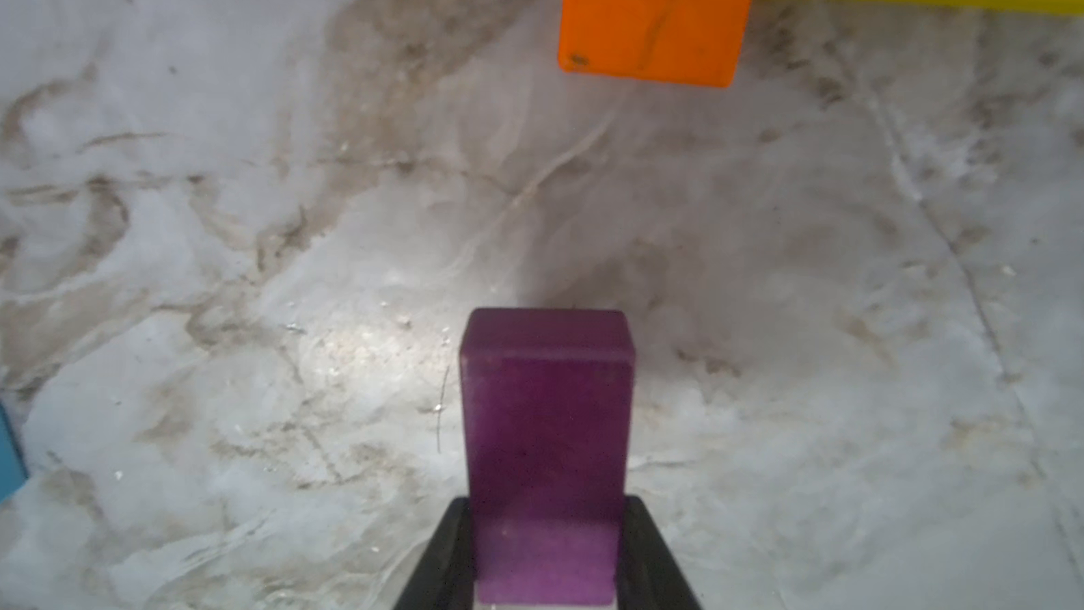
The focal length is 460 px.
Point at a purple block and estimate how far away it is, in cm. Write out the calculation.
Pixel: (545, 362)
Edge pixels: (466, 455), (626, 458)
Span in the image = √((626 - 466)² + (458 - 455)²) = 160 px
Actual span ≈ 2.8 cm
Distance = focal length · actual span / span in the image = 460 · 2.8 / 160 = 8.1 cm
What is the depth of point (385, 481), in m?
0.126
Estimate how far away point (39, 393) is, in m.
0.123
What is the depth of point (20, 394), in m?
0.124
